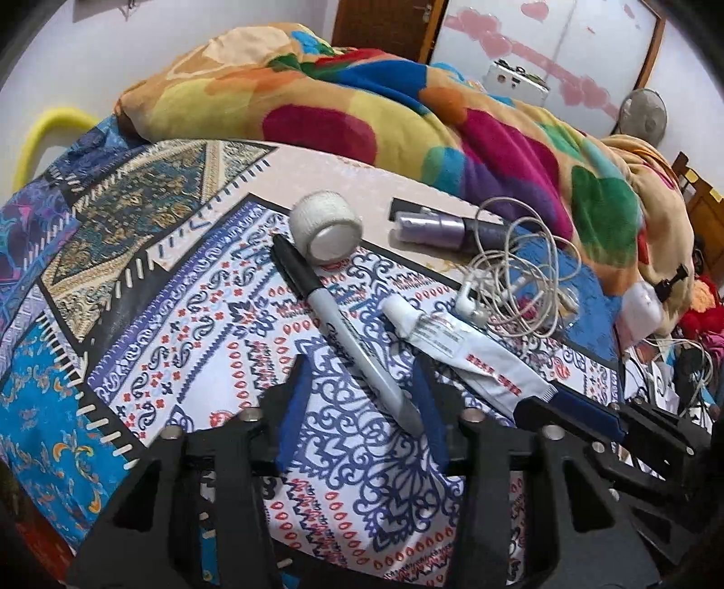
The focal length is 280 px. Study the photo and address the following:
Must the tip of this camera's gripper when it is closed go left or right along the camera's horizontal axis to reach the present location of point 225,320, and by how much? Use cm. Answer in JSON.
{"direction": "left", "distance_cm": 7.1}

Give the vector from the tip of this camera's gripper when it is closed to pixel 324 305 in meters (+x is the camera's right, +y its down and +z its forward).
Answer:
(-0.018, -0.029, 0.004)

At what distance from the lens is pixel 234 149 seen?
230 millimetres

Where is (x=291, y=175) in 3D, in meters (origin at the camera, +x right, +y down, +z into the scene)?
(-0.058, -0.096, 0.209)

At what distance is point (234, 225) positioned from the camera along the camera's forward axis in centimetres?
16.9

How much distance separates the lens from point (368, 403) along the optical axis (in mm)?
120

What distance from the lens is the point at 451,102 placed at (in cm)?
27.1

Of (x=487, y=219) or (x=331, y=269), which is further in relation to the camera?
(x=487, y=219)

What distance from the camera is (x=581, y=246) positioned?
10.09 inches

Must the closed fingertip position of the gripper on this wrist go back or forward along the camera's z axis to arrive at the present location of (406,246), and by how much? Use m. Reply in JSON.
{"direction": "forward", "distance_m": 0.050}

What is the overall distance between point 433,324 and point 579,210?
29.1cm

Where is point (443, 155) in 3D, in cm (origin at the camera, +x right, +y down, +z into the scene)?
(8.7, -14.7, 26.6)

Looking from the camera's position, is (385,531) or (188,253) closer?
(385,531)

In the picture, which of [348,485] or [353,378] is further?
[353,378]

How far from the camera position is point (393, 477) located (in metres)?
0.10

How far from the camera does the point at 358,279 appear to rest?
6.24 inches

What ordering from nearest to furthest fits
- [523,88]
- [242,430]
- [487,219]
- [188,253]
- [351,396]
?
[242,430]
[351,396]
[188,253]
[487,219]
[523,88]

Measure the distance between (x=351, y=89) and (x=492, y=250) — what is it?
0.26 m

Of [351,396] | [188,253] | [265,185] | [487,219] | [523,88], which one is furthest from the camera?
[523,88]

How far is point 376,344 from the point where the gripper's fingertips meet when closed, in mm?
13

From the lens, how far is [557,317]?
0.472ft

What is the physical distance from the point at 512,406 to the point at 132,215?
0.973ft

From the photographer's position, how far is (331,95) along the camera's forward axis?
0.26 metres

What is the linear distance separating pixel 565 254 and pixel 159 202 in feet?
1.22

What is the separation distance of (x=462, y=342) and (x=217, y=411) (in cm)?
12.2

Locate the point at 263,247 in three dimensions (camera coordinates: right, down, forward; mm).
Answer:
(-61, -27, 161)
